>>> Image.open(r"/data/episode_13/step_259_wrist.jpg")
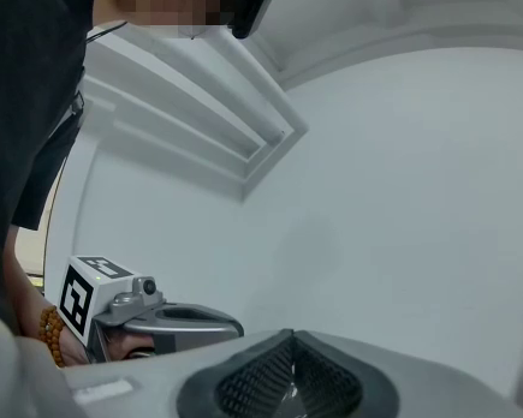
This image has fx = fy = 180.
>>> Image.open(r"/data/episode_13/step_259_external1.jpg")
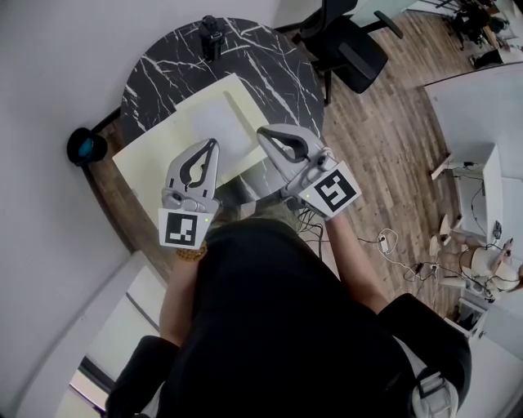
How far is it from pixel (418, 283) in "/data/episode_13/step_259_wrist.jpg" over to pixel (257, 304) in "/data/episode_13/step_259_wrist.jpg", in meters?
About 0.897 metres apart.
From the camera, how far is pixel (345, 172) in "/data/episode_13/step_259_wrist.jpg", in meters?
It's roughly 0.907 metres from the lens.
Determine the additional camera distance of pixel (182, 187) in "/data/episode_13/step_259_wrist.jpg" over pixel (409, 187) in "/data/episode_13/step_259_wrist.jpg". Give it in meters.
Pixel (182, 187) in "/data/episode_13/step_259_wrist.jpg" is 0.430 metres farther back.
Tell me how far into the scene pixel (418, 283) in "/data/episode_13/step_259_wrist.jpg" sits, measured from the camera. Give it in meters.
Somewhere near 0.529 metres.
